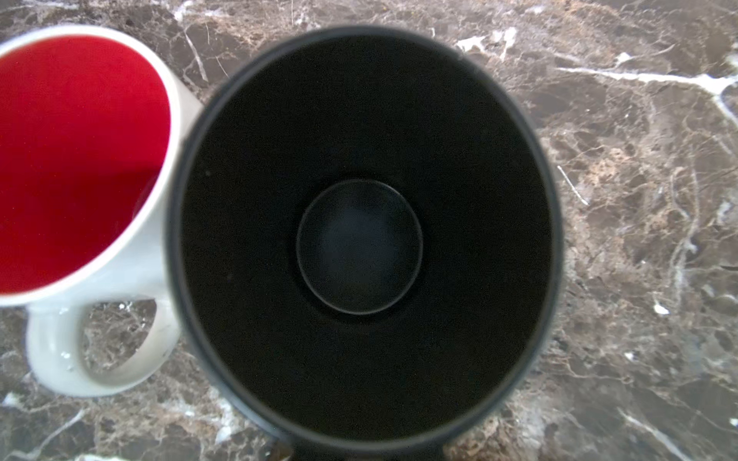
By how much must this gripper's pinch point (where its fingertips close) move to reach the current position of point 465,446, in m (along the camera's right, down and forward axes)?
(0.050, 0.053, 0.036)

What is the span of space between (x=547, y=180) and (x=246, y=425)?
0.166 meters

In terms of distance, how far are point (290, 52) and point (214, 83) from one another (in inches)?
6.39

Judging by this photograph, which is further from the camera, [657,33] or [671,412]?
[657,33]

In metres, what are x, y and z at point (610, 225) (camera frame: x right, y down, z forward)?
(0.143, -0.002, 0.153)

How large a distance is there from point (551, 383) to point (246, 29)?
0.937 feet

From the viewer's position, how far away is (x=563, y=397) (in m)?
0.134

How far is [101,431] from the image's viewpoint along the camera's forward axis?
13.4 centimetres

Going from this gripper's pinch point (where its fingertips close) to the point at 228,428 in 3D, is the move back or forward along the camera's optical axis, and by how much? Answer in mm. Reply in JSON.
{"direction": "forward", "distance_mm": 39}

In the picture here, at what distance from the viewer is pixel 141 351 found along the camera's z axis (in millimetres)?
114

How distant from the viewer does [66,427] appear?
13.5 cm

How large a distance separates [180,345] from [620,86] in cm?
31.3

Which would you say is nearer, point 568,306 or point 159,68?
point 159,68

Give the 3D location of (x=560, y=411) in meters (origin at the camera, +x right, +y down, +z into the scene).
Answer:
(0.099, 0.089, 0.133)

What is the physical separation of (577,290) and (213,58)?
272 mm

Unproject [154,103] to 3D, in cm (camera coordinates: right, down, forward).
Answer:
(-8.8, -4.8, 10.5)

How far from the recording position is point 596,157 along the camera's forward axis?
0.531ft

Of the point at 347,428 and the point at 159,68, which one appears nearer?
the point at 347,428

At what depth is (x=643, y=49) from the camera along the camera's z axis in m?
0.178

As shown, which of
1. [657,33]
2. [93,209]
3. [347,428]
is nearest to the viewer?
[347,428]

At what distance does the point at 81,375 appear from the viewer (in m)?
0.083

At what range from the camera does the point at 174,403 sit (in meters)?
0.136

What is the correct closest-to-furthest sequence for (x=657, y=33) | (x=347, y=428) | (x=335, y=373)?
(x=347, y=428), (x=335, y=373), (x=657, y=33)

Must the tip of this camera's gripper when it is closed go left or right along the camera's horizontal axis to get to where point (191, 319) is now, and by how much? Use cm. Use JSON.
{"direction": "left", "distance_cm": 3.1}

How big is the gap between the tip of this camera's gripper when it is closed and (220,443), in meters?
0.100

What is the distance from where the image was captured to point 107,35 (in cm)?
8.6

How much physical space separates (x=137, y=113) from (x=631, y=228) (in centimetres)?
26.4
